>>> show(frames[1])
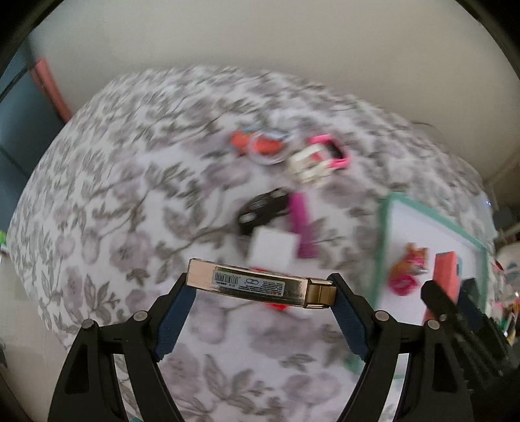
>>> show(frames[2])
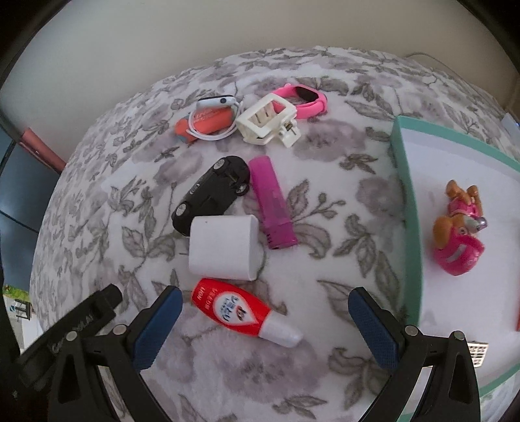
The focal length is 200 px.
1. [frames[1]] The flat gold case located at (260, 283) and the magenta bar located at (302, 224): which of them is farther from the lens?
It's the magenta bar.
